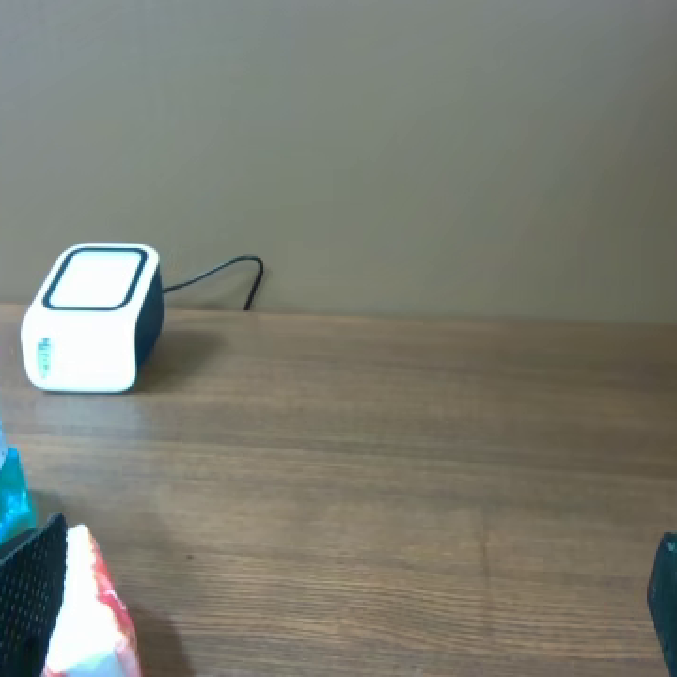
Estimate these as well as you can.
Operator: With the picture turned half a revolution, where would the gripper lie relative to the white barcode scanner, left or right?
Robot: Left.
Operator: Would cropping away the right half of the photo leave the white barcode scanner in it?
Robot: Yes.
